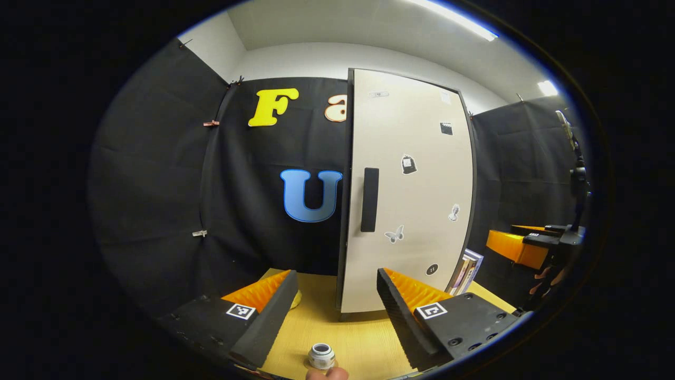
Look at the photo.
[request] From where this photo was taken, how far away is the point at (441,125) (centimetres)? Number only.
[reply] 36.7
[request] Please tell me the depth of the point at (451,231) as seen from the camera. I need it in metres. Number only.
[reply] 0.377
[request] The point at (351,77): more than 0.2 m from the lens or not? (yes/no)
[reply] yes
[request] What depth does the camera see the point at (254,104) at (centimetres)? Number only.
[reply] 81.6
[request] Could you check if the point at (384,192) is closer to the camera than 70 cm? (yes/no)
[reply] yes
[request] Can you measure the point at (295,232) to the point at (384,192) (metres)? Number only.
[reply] 0.613
